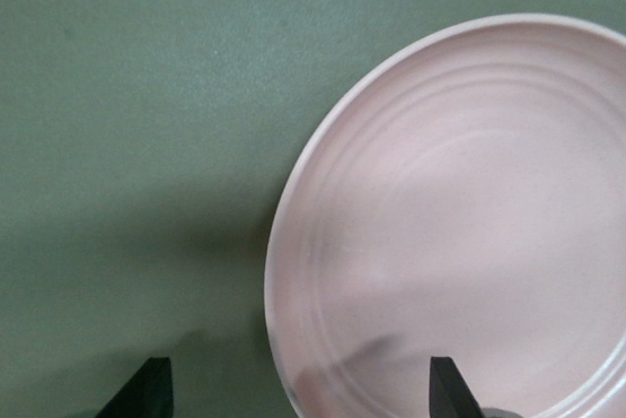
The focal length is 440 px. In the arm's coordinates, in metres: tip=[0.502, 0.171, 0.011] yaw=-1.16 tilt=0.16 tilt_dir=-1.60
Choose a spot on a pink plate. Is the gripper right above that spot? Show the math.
Pink plate: at (482, 212)
Going straight down, the gripper lands at: (302, 366)
Offset right in the picture ~ 0.078 m
Offset up in the picture ~ 0.052 m
Picture right, in the arm's axes = (cos(yaw), sin(yaw)) = (cos(-1.16), sin(-1.16)) = (0.399, -0.917)
Picture up, in the arm's axes = (-sin(yaw), cos(yaw)) = (0.917, 0.399)
Move = offset right * picture right + offset up * picture up = 0.078 * (0.399, -0.917) + 0.052 * (0.917, 0.399) = (0.079, -0.051) m
New position = tip + move = (0.502, 0.171) + (0.079, -0.051) = (0.581, 0.120) m
Distance to move = sqrt(0.079**2 + (-0.051)**2) = 0.094 m
Lined up (within 0.02 m)? 0.094 >= 0.02, so no
